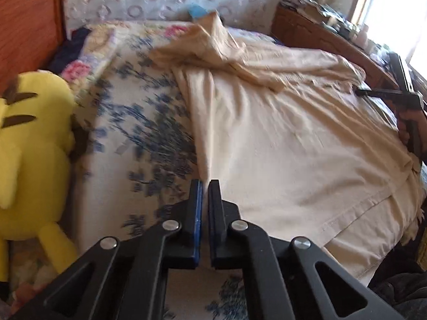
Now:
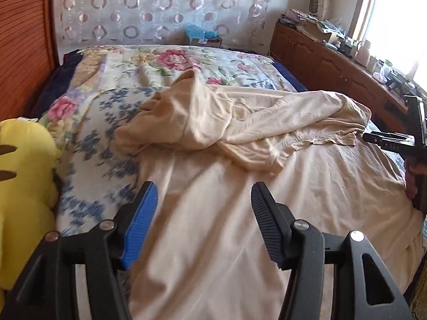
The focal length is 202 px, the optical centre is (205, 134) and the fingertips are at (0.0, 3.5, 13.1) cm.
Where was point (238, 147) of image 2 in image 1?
[249, 70]
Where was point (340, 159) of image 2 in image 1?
[337, 98]
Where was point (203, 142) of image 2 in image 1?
[222, 58]
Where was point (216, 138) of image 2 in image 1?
[232, 59]
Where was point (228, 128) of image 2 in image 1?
[241, 56]
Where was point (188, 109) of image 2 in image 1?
[210, 33]
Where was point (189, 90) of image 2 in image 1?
[211, 21]
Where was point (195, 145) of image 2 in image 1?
[216, 60]
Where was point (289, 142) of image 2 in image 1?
[292, 77]
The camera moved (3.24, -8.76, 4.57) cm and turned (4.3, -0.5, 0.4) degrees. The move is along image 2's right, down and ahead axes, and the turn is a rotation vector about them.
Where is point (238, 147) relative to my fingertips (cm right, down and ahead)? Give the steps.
In image 1: (249, 70)
Lens distortion: small
With the camera's turn undone = (249, 70) rotated by (-4.3, 0.5, -0.4) degrees = (250, 86)
Shift in y = 86 − 147 = -61 px
Pixels from centre = 86 − 134 = -48 px
Depth = (focal length × move down − pixels from centre × move ahead) ÷ shift = (202 × (-8.76) − (-48) × 4.57) ÷ (-61) = (-1769.52 − (-219.36)) ÷ (-61) = -1550.16 ÷ (-61) = 25.4 cm
Right of the camera = (x − centre x) × depth ÷ focal length = (238 − 205) × 25.4 ÷ 202 = 4.1 cm
Down from the camera = (y − centre y) × depth ÷ focal length = (147 − 134) × 25.4 ÷ 202 = 1.6 cm
Offset = (right, down, depth) − fingertips = (4.1, 1.6, 25.4) − (0.0, 3.5, 13.1) = (4.1, -1.9, 12.3) cm
Between the fingers? no
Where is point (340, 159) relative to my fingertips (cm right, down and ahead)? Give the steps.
In image 1: (337, 98)
Lens distortion: too large to triangulate
Depth ≈ 27.9 cm
Right of the camera ≈ 22.4 cm
Down from the camera ≈ 4.1 cm
Offset = (right, down, depth) − fingertips = (22.4, 4.1, 27.9) − (0.0, 3.5, 13.1) = (22.4, 0.6, 14.8) cm
Between the fingers? no
